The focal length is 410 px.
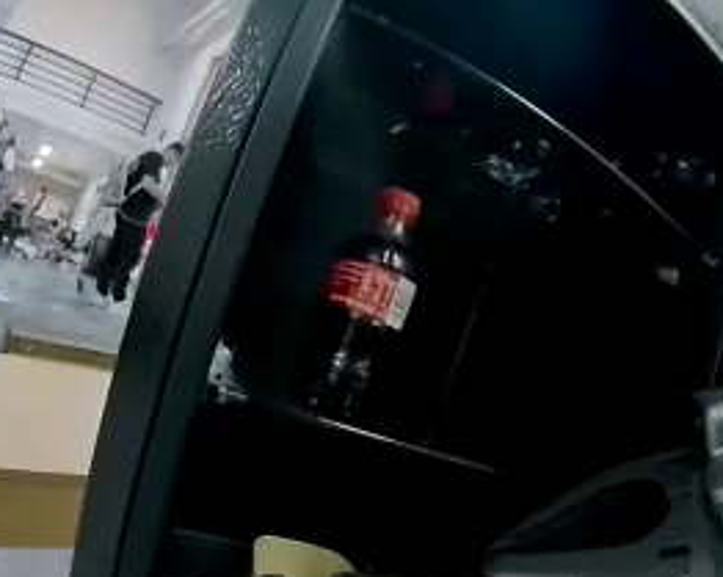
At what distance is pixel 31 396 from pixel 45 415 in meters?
0.085

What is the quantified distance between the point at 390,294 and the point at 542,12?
22.1 cm

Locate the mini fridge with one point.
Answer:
(222, 302)

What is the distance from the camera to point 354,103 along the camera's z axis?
26.3 cm

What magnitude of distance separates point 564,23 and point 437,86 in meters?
0.133

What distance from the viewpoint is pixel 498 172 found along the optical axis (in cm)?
28.7

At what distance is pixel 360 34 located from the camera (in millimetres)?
198

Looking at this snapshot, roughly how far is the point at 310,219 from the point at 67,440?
50.1 centimetres

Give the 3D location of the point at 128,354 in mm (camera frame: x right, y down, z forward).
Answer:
(-85, 22, 137)

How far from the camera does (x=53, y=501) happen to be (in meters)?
0.389

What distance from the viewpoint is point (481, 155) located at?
0.906ft

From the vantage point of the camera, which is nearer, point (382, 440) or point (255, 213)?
point (255, 213)

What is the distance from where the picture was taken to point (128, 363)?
13.7 centimetres

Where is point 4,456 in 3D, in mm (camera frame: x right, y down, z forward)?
(-432, 187, 369)

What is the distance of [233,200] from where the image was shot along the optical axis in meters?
0.148

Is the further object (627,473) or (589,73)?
(589,73)

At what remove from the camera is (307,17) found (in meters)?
0.157

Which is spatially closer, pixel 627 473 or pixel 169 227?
pixel 169 227
